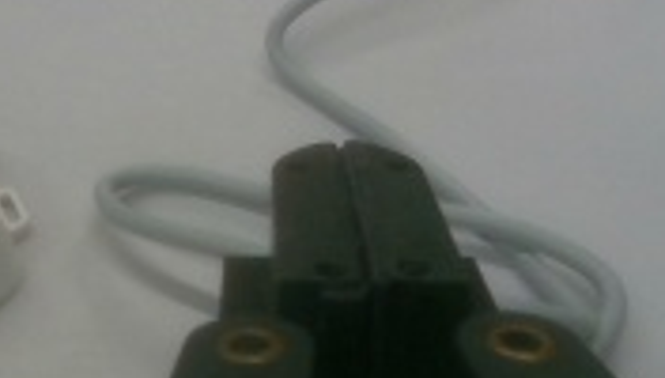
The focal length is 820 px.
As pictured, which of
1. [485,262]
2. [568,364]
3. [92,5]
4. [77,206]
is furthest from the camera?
[92,5]

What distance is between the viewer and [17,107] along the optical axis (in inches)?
12.53

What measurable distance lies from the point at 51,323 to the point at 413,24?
0.642 ft

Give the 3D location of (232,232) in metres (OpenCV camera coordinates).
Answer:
(-0.033, 0.014, 0.269)

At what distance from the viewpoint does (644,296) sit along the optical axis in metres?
0.253

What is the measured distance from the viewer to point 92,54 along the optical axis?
0.342 m

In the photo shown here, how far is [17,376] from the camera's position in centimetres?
23.2

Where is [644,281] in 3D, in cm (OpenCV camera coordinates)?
(9.3, 2.8, 25.6)

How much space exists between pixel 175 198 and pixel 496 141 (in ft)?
0.381

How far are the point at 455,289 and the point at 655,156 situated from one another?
0.235m

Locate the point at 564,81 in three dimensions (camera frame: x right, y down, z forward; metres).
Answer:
(0.089, -0.042, 0.324)

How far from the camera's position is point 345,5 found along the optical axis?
14.31 inches

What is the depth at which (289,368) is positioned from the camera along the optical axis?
6.9 cm

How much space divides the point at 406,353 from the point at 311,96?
237 millimetres

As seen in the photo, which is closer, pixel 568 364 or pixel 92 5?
pixel 568 364

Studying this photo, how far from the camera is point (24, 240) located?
269 mm

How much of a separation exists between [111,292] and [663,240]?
0.570ft

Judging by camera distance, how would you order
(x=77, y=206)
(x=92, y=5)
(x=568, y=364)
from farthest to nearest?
(x=92, y=5) → (x=77, y=206) → (x=568, y=364)

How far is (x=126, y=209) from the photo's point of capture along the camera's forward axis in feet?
0.849

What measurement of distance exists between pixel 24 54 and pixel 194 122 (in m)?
0.093

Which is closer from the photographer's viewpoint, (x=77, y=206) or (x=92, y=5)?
(x=77, y=206)

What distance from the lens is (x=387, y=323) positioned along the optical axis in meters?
0.081
